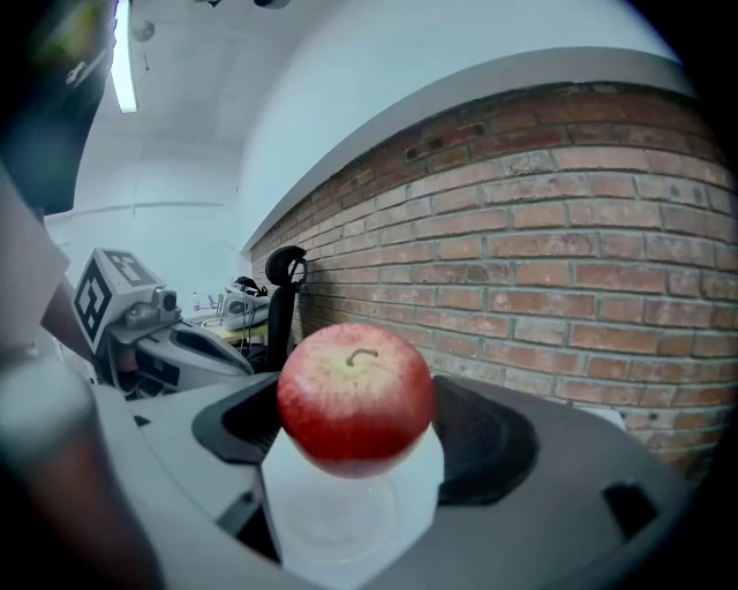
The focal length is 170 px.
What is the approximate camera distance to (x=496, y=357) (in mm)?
332

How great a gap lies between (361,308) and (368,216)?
0.33 meters

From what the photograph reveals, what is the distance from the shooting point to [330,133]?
43.8cm

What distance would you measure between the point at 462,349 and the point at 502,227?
0.30m

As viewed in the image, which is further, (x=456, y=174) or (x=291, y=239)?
(x=291, y=239)

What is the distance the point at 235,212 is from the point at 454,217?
260.1 cm

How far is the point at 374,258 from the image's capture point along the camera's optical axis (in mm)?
566

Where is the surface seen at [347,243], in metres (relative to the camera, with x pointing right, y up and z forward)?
(-0.064, 0.193, 0.654)

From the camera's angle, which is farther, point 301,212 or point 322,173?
point 301,212

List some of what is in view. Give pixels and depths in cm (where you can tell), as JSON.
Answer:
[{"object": "apple", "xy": [355, 396], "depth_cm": 5.7}, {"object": "white plate", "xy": [336, 524]}]

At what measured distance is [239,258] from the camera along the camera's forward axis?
196.1 centimetres

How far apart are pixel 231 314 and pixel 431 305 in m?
1.04

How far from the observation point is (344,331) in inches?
3.39

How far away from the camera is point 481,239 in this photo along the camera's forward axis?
0.34 m

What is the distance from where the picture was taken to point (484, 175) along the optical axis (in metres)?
0.30

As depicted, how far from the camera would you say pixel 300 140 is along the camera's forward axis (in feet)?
1.89

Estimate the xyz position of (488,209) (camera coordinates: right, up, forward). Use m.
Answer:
(0.272, 0.186, 0.313)
